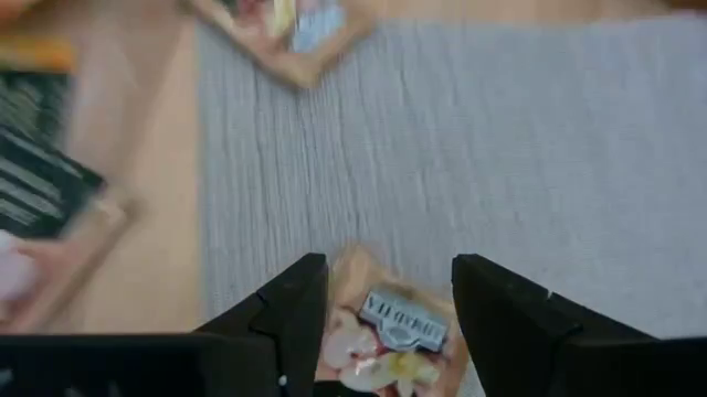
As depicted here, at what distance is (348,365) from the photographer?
0.13m

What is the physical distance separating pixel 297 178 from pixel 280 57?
0.200ft

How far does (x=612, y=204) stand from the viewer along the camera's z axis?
7.40 inches

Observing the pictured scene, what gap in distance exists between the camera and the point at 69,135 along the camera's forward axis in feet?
0.44

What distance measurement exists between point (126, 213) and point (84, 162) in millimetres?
26

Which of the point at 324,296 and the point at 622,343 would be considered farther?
the point at 324,296

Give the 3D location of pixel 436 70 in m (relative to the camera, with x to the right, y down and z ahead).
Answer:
(0.042, -0.068, 0.187)

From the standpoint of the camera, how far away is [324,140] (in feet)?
0.52

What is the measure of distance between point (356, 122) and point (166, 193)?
3.34 inches

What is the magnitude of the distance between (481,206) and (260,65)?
122 mm

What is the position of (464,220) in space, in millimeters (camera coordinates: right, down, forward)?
(49, 9, 163)

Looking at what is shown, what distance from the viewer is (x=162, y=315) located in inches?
4.86

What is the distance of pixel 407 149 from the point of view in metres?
0.17

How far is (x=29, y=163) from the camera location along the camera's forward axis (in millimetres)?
127

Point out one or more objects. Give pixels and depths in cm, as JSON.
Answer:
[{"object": "pale orange sachet", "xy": [386, 324], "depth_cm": 13.2}]

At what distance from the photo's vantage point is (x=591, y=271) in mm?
172

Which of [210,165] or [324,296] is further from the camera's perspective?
[210,165]

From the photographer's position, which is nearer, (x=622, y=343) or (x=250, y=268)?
(x=622, y=343)
